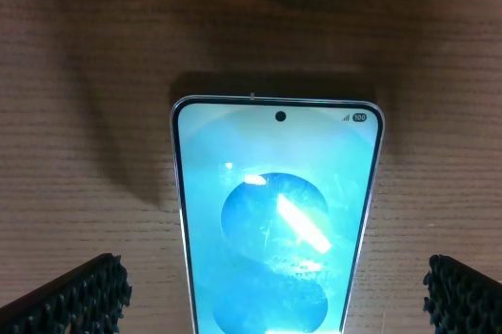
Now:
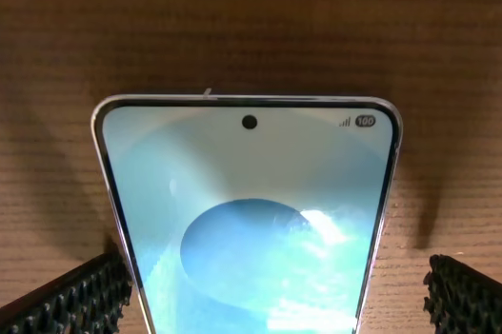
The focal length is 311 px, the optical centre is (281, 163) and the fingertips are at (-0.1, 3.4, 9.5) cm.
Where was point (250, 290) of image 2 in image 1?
[270, 247]
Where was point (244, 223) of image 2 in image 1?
[271, 191]
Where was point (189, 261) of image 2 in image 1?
[227, 220]
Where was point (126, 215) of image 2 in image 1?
[185, 186]
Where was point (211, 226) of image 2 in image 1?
[247, 193]
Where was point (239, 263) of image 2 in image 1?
[264, 223]
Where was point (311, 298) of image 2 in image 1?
[316, 256]
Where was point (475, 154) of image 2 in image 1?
[438, 146]
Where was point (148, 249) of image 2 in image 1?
[197, 211]
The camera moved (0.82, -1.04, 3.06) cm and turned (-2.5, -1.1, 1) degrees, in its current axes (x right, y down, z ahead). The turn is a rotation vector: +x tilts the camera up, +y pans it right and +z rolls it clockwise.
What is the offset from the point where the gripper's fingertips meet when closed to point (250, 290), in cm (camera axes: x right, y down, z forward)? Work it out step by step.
In image 1: (270, 247)
Lens distortion: small
Without the rotation = (270, 247) rotated by (2.5, 1.1, -1) degrees = (277, 233)
Parallax in y = 233 − 290 = -57 px
Pixels from centre = 233 − 163 = 70 px
Depth = (focal length × move down − pixels from centre × move ahead) / parallax = (311 × (-1.04) − 70 × 3.06) / (-57) = (-323.44 − 214.2) / (-57) = -537.64 / (-57) = 9.4 cm
Right of the camera = (x − centre x) × depth / focal length = (250 − 281) × 9.4 / 311 = -0.9 cm
Down from the camera = (y − centre y) × depth / focal length = (290 − 163) × 9.4 / 311 = 3.8 cm
From the fingertips = (right, down, depth) − fingertips = (-0.9, 3.8, 9.4) − (-0.1, 3.4, 9.5) = (-0.8, 0.4, -0.1) cm
Between the fingers? yes
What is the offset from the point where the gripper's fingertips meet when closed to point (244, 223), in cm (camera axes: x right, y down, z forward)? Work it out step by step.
In image 1: (271, 191)
Lens distortion: small
Without the rotation = (271, 191) rotated by (2.5, 1.1, -1) degrees = (277, 177)
Parallax in y = 177 − 223 = -46 px
Pixels from centre = 177 − 163 = 14 px
Depth = (focal length × move down − pixels from centre × move ahead) / parallax = (311 × (-1.04) − 14 × 3.06) / (-46) = (-323.44 − 42.84) / (-46) = -366.28 / (-46) = 8.0 cm
Right of the camera = (x − centre x) × depth / focal length = (244 − 281) × 8.0 / 311 = -1.0 cm
Down from the camera = (y − centre y) × depth / focal length = (223 − 163) × 8.0 / 311 = 1.5 cm
From the fingertips = (right, down, depth) − fingertips = (-1.0, 1.5, 8.0) − (-0.1, 3.4, 9.5) = (-0.9, -1.9, -1.5) cm
Between the fingers? no
